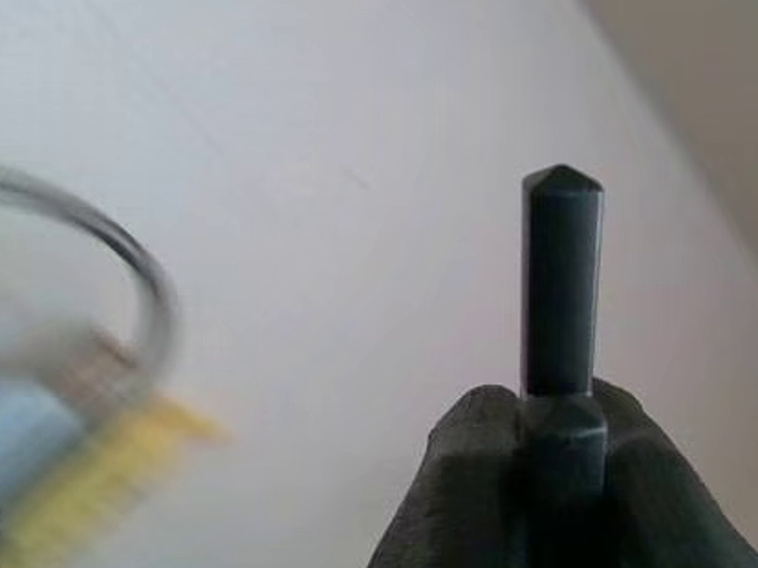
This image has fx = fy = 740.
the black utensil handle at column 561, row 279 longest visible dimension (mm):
24
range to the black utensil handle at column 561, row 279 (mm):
76
